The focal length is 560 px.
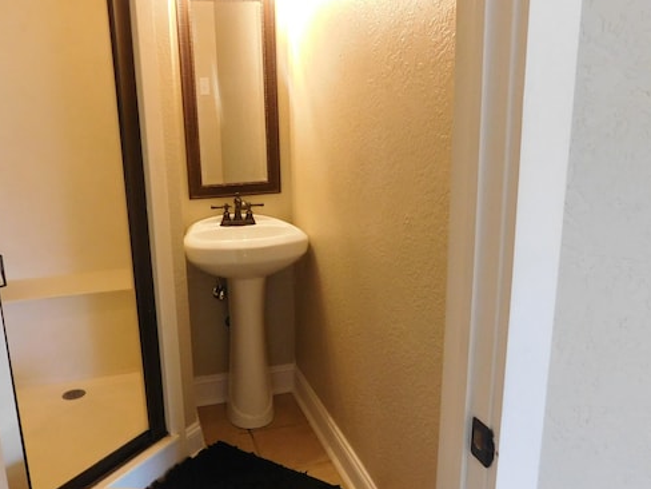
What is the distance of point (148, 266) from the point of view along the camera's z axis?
2.00 metres

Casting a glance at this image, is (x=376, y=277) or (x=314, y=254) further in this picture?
(x=314, y=254)

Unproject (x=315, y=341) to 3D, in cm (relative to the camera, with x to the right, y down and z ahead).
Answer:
(-4, 42, 242)

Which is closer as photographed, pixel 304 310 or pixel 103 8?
pixel 103 8

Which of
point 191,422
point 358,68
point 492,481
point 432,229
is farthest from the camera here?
point 191,422

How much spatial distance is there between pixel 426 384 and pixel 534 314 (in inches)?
33.2

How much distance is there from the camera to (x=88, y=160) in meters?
2.56

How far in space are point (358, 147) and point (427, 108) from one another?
1.53 ft

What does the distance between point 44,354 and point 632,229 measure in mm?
2483

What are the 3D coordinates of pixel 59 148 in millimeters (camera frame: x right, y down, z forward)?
(-1209, -433, 2494)

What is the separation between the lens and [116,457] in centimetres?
196

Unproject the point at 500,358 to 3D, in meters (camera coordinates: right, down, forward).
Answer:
(0.20, 0.13, 0.64)

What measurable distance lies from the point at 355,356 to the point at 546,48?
1.50 meters

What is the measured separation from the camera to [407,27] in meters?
1.35

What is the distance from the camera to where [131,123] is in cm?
188

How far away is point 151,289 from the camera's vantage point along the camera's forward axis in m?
2.02

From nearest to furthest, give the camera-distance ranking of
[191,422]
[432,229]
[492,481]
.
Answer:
[492,481] < [432,229] < [191,422]

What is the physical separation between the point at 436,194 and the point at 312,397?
1466mm

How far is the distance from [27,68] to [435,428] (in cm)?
219

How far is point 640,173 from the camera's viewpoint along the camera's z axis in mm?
675

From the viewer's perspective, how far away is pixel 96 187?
2609 millimetres

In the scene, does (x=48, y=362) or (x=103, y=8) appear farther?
(x=48, y=362)

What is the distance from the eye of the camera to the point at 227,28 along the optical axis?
2.32 meters
